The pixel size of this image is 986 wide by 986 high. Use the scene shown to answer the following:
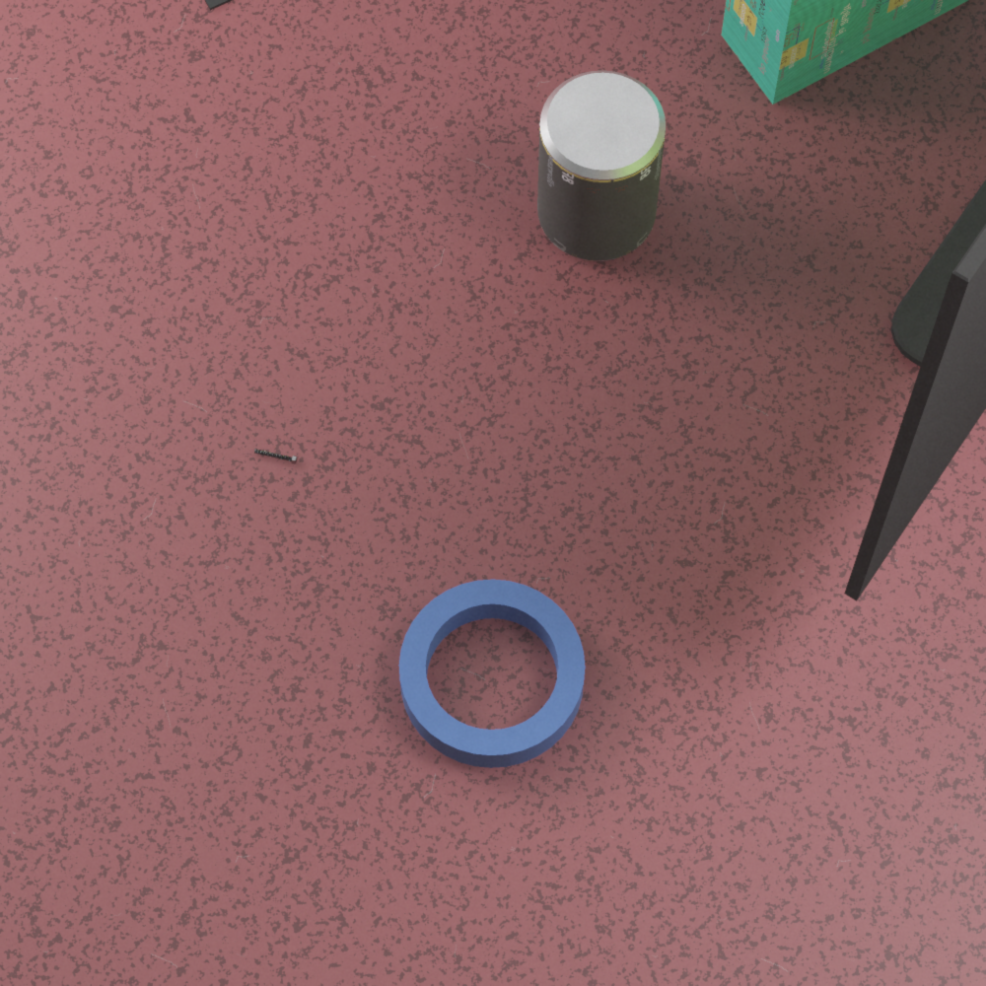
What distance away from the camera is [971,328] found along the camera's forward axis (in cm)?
122.6

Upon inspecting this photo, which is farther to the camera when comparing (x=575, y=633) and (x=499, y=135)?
(x=499, y=135)

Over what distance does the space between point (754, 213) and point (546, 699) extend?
34.5 centimetres

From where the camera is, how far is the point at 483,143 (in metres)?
1.704

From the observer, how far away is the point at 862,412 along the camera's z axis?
64.23 inches

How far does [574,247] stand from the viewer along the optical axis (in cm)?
165.7

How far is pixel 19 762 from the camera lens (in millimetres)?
1546

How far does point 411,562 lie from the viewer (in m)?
1.594

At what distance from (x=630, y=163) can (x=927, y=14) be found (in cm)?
27.6

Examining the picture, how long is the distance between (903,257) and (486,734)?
0.409 metres

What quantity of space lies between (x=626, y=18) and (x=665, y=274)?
7.36 inches

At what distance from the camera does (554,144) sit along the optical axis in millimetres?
1578

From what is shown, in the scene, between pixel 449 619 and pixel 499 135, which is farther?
pixel 499 135

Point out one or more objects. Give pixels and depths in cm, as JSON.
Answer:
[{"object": "can", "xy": [599, 165], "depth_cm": 157.2}]

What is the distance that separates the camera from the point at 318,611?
1.582 meters

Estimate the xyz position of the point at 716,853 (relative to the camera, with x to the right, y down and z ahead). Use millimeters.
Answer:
(126, 204, 1525)

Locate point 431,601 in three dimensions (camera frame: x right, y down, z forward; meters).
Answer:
(-0.036, 0.063, 1.559)
